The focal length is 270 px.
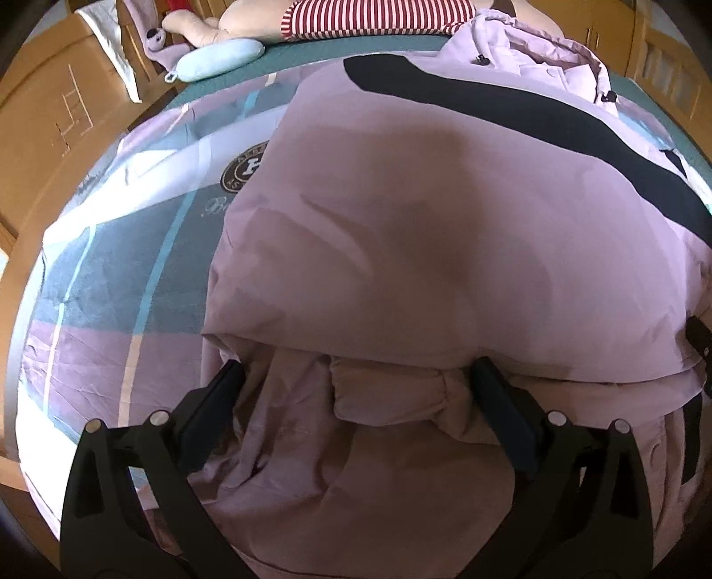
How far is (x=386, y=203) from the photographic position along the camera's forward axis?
0.094 m

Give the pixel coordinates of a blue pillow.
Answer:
(218, 58)

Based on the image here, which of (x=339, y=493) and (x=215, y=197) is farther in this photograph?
(x=215, y=197)

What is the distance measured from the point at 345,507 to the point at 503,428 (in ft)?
0.198

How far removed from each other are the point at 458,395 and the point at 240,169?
265mm

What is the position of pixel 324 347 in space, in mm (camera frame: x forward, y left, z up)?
(96, 12, -23)

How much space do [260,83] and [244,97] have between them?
0.095 meters

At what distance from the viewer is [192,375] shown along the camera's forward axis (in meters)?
0.144

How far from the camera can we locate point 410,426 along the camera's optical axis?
0.094 meters

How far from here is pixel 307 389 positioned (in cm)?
9.4

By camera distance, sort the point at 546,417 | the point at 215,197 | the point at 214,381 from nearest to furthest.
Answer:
1. the point at 546,417
2. the point at 214,381
3. the point at 215,197

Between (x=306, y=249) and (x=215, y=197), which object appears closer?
(x=306, y=249)

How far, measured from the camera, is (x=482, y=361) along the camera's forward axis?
94 mm

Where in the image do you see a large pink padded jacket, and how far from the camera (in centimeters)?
(423, 232), 9.3 centimeters

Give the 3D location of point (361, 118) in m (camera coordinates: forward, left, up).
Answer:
(0.106, -0.002, 0.074)

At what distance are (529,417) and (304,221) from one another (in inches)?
4.02

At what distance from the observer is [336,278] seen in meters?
0.093

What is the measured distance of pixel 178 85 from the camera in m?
0.529

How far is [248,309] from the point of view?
9.4 centimetres
